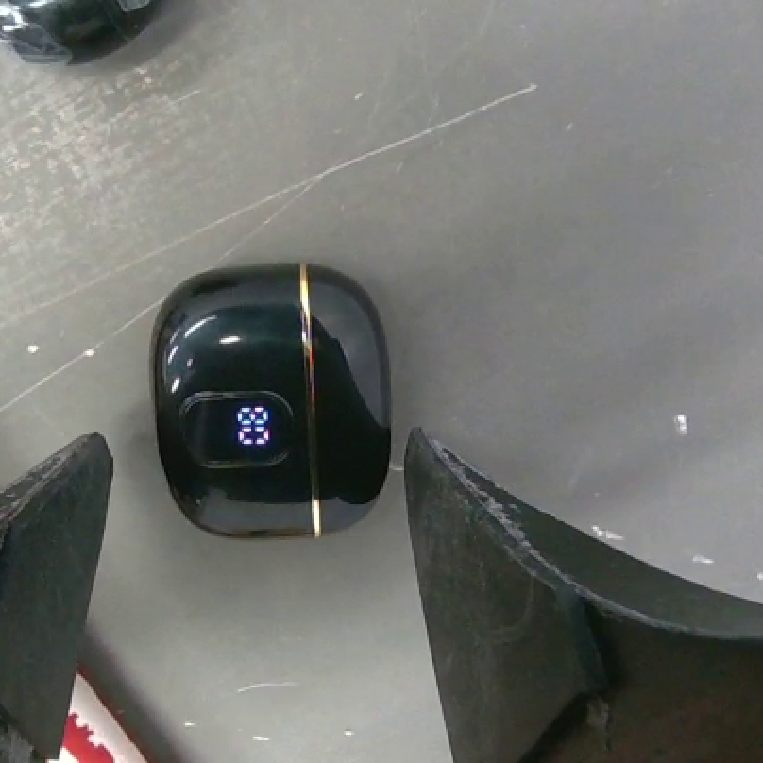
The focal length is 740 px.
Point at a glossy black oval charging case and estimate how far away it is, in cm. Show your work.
Location: (269, 357)
Edge pixels: (271, 267), (271, 535)
Span in the image = 535 - 267 = 268 px
True span: about 5.1 cm
Distance = focal length * true span / span in the image = 740 * 5.1 / 268 = 14.1 cm
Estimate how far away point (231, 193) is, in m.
0.144
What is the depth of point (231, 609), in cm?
16.9
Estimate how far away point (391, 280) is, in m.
0.148
